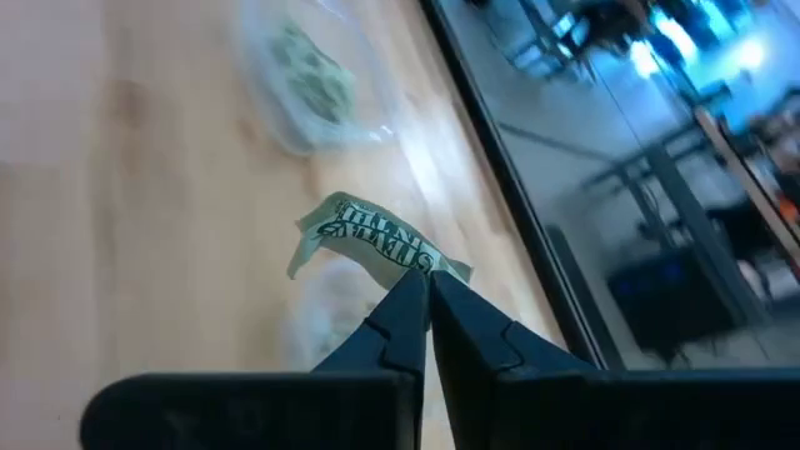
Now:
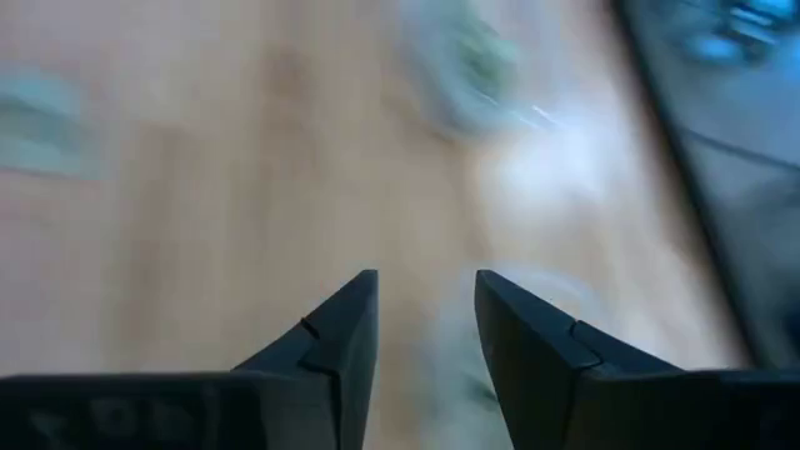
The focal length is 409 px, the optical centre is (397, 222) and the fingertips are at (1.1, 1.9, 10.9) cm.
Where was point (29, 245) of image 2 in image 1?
out of view
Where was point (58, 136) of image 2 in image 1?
out of view
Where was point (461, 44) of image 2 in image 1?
[301, 70]
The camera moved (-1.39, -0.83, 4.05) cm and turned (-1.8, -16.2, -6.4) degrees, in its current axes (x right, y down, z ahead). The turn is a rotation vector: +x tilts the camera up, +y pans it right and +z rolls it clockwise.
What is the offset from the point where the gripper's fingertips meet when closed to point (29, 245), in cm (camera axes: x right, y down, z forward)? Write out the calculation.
Same point in image 1: out of view, so can't triangulate
Depth ≈ 14.4 cm
Right of the camera = (x - centre x) · depth / focal length = (29 - 397) · 14.4 / 409 = -13.0 cm
Down from the camera = (y - centre y) · depth / focal length = (245 - 222) · 14.4 / 409 = 0.8 cm
Offset = (right, down, depth) - fingertips = (-13.0, 0.8, 14.4) - (1.1, 1.9, 10.9) = (-14.1, -1.1, 3.5) cm
Between the fingers? no
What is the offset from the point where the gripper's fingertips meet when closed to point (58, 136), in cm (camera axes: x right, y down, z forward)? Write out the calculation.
Same point in image 1: out of view, so can't triangulate
Depth ≈ 15.6 cm
Right of the camera ≈ -13.1 cm
Down from the camera ≈ -3.3 cm
Offset = (right, down, depth) - fingertips = (-13.1, -3.3, 15.6) - (1.1, 1.9, 10.9) = (-14.2, -5.2, 4.7) cm
Between the fingers? no
